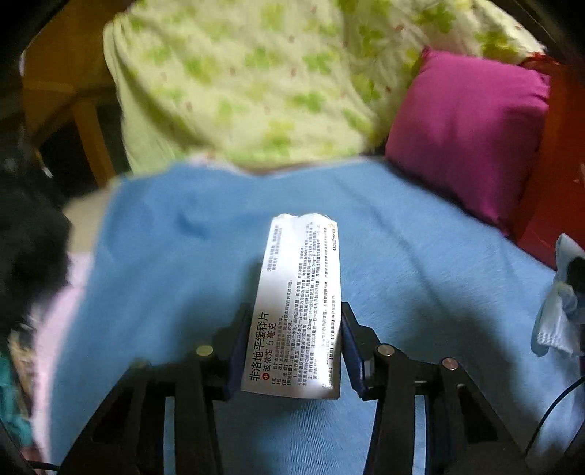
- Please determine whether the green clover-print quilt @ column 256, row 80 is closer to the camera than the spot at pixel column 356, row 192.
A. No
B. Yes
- A. No
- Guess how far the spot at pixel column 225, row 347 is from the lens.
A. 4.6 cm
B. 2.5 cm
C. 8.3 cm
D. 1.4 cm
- C. 8.3 cm
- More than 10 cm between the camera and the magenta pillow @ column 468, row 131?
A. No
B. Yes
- B. Yes
